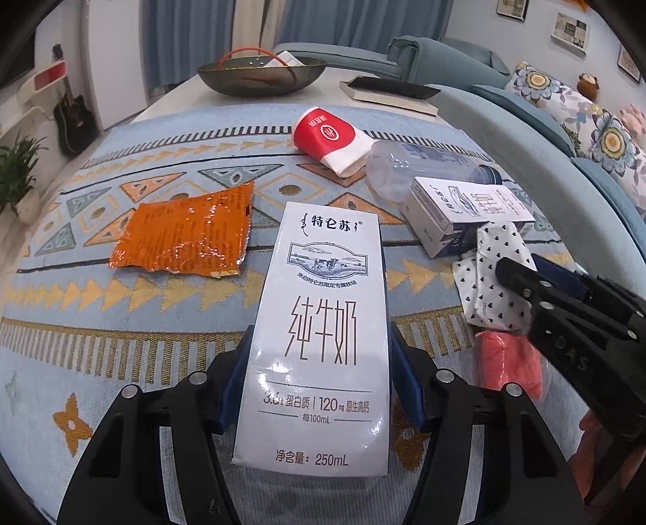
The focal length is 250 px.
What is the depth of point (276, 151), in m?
0.246
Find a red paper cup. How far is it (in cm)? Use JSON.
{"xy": [329, 139], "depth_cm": 21.3}
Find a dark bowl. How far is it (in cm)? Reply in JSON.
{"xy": [263, 75], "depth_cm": 30.9}
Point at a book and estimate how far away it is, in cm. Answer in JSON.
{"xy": [388, 91], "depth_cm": 45.8}
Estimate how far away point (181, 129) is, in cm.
27.9
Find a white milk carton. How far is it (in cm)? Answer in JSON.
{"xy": [323, 323], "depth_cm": 9.7}
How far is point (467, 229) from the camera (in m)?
0.161
